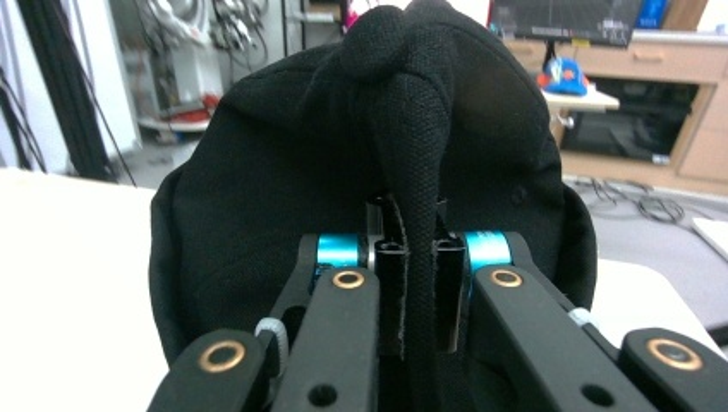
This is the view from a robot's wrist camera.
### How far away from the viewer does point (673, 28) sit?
1.95 m.

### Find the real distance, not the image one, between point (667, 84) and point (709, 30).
0.30 m.

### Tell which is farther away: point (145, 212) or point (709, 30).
Point (709, 30).

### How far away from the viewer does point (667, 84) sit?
2.11 m.

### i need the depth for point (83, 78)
1.25 m.

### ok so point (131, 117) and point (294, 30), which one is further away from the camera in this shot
Point (294, 30).

